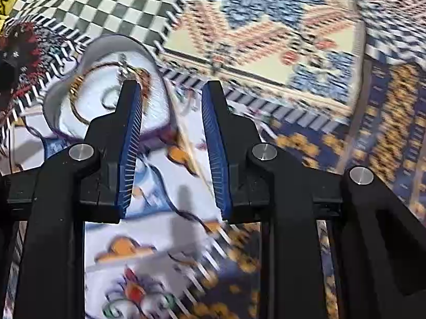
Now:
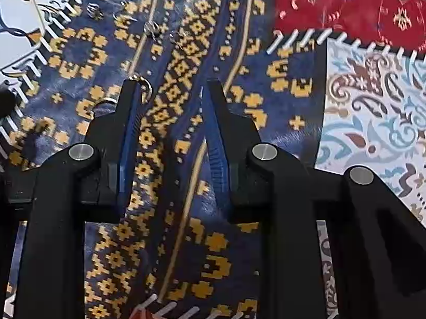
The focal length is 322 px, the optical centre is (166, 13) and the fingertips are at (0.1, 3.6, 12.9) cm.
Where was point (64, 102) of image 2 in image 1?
[242, 293]
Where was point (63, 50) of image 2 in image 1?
[244, 244]
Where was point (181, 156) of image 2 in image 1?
out of view
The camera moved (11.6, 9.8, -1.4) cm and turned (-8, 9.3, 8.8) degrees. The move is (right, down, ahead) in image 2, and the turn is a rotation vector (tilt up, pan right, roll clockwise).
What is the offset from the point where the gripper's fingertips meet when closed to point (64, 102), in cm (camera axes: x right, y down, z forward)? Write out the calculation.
Match in image 1: (242, 293)
Lens distortion: too large to triangulate
Depth by eye ≈ 19.5 cm
Right of the camera ≈ -6.6 cm
Down from the camera ≈ 5.8 cm
Offset = (right, down, depth) − fingertips = (-6.6, 5.8, 19.5) − (0.1, 3.6, 12.9) = (-6.7, 2.2, 6.6) cm
Is that point where the fingertips would close? no
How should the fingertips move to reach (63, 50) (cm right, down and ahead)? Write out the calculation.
Match in image 1: (244, 244)
Lens distortion: too large to triangulate
Depth by eye ≈ 21.6 cm
Right of the camera ≈ -7.2 cm
Down from the camera ≈ 2.6 cm
Offset = (right, down, depth) − fingertips = (-7.2, 2.6, 21.6) − (0.1, 3.6, 12.9) = (-7.3, -1.0, 8.7) cm
Is that point where the fingertips would close? no
